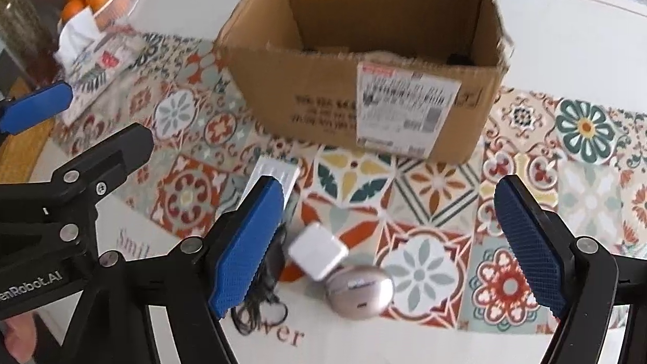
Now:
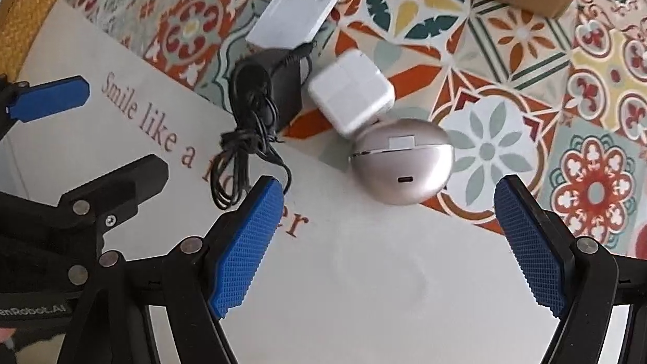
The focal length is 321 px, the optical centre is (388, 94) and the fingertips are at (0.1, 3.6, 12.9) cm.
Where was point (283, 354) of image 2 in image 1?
out of view
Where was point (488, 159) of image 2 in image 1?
[421, 280]
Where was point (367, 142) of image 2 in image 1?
[333, 284]
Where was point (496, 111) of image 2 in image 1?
[422, 246]
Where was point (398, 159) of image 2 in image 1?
[355, 293]
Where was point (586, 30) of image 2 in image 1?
[493, 163]
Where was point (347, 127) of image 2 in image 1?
[318, 276]
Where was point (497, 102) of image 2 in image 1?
[423, 240]
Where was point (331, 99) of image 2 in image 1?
[304, 260]
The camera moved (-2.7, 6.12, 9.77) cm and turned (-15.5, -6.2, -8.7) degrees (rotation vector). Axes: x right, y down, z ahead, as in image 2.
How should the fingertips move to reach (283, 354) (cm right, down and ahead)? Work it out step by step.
Match in image 1: out of view, so can't triangulate
Depth ~ 16.3 cm
Right of the camera ~ -7.4 cm
Down from the camera ~ 18.5 cm
Offset = (right, down, depth) - fingertips = (-7.4, 18.5, 16.3) - (0.1, 3.6, 12.9) = (-7.5, 14.9, 3.4) cm
Would the fingertips close on that exact spot? no
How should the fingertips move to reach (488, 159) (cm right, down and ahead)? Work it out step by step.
Match in image 1: (421, 280)
Lens distortion: too large to triangulate
Depth ~ 20.8 cm
Right of the camera ~ 6.8 cm
Down from the camera ~ 4.4 cm
Offset = (right, down, depth) - fingertips = (6.8, 4.4, 20.8) - (0.1, 3.6, 12.9) = (6.7, 0.8, 7.9) cm
Would the fingertips close on that exact spot? no
